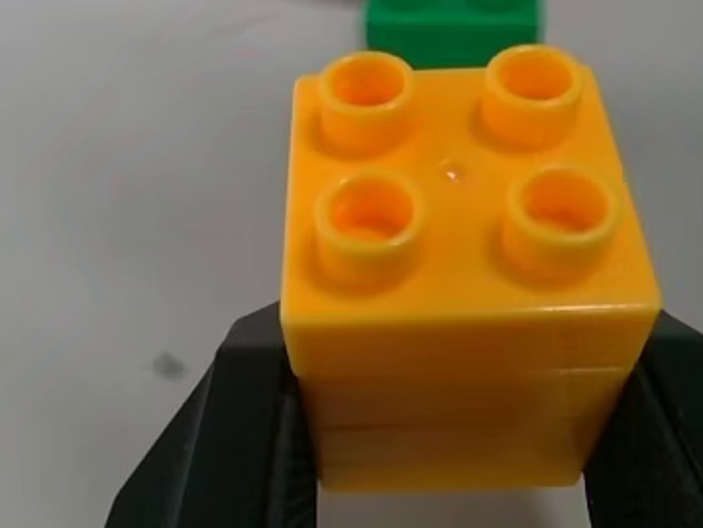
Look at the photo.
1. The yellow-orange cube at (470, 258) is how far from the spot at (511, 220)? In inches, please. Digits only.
0.2
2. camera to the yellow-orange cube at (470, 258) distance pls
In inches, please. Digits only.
2.7
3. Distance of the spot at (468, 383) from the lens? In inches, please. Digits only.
2.9
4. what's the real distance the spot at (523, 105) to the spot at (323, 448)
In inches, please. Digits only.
1.6
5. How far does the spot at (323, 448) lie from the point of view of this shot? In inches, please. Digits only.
3.2
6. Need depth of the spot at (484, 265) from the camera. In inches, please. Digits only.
2.7
